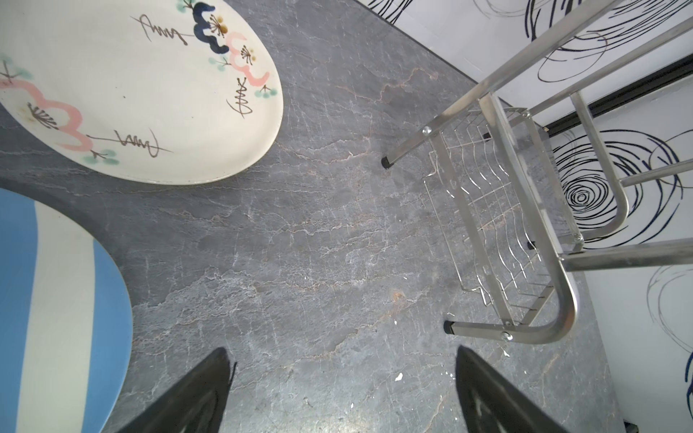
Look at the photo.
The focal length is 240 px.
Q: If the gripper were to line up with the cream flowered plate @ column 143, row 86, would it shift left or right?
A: left
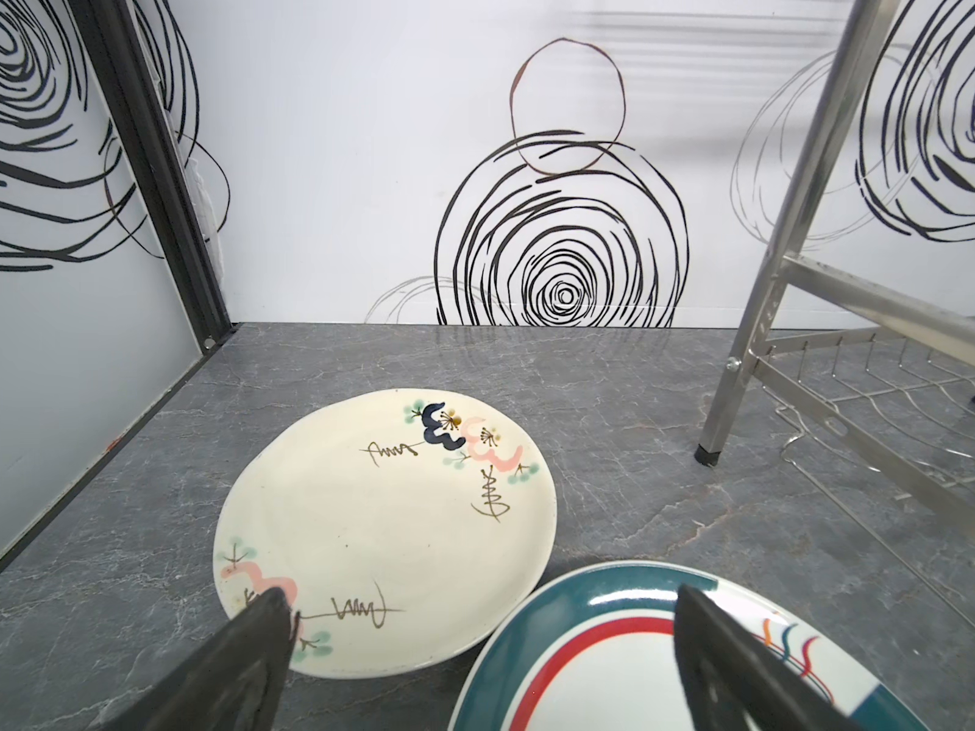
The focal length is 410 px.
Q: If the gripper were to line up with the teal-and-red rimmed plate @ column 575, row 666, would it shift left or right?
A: right
